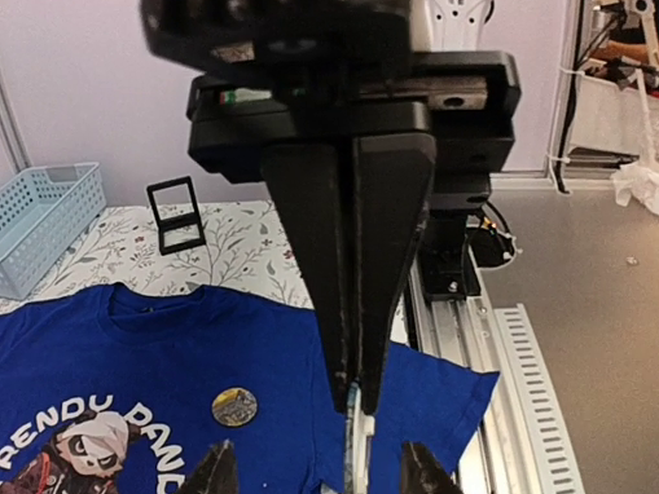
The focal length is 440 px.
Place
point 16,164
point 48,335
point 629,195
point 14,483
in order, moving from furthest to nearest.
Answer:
point 16,164
point 629,195
point 48,335
point 14,483

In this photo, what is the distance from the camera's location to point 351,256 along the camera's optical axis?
12.2cm

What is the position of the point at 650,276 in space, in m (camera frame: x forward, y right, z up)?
(0.501, 0.444, -0.042)

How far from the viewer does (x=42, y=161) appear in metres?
0.754

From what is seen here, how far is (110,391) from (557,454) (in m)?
0.445

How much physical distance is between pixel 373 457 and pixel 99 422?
0.883ft

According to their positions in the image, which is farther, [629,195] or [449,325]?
[629,195]

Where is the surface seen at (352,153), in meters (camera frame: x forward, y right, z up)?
(0.114, 0.006, 0.025)

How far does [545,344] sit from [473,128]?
388 mm

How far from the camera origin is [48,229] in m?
0.587

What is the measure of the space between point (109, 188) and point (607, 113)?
3.267 feet

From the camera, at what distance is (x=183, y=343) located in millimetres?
466

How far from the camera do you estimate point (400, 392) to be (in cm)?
40.3

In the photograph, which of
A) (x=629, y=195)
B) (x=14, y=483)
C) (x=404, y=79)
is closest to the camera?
(x=404, y=79)

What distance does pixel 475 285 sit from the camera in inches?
20.16

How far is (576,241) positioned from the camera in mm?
574

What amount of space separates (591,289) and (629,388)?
0.515 feet

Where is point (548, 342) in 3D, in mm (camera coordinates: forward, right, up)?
(437, 240, -105)

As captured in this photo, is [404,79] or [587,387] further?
[587,387]

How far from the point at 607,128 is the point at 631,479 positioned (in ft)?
2.297

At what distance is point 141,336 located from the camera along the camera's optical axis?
47.4 centimetres

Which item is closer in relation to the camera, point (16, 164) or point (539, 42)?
point (539, 42)

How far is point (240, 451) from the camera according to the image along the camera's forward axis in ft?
1.177
